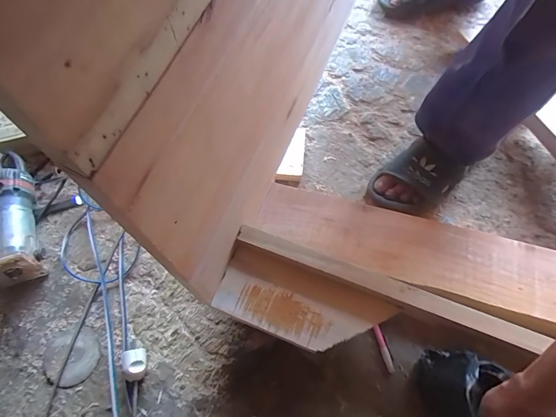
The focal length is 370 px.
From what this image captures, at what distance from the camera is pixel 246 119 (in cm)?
44.9

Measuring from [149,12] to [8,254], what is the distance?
1.750 ft

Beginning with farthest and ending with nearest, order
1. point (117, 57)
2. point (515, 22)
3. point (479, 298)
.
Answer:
point (479, 298), point (515, 22), point (117, 57)

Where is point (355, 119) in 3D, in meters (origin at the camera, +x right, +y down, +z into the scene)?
(0.170, -0.196, 0.819)

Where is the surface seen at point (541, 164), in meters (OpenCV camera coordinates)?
(0.524, -0.087, 0.747)

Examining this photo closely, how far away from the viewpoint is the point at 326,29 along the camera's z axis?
682 mm

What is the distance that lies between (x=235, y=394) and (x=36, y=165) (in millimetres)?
590

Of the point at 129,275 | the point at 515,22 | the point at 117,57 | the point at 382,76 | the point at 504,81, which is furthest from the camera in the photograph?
the point at 382,76

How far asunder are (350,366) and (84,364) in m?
0.42

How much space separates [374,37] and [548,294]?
679mm

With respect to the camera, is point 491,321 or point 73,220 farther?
point 73,220

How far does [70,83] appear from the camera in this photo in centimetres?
18.8

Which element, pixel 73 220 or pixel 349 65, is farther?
pixel 349 65

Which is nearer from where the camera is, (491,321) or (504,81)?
(504,81)

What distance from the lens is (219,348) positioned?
0.59m

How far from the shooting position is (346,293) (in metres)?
0.56

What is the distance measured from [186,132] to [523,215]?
2.210ft

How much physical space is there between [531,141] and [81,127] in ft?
2.77

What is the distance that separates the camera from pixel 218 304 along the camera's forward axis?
53.6cm

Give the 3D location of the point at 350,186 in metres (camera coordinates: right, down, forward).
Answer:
(0.143, -0.043, 0.738)

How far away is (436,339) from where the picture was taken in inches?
23.47

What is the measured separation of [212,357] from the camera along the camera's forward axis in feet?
1.92

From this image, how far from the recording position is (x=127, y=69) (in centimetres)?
22.5
